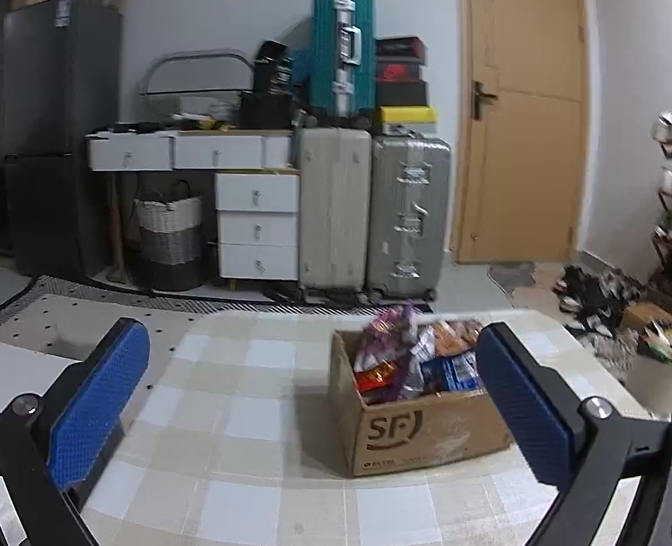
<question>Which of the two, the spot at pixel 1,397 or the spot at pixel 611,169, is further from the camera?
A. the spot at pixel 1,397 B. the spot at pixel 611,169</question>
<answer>B</answer>
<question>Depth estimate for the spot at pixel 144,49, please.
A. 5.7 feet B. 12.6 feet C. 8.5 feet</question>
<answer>A</answer>
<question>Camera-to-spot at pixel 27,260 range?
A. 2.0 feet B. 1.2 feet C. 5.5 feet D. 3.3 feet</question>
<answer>C</answer>
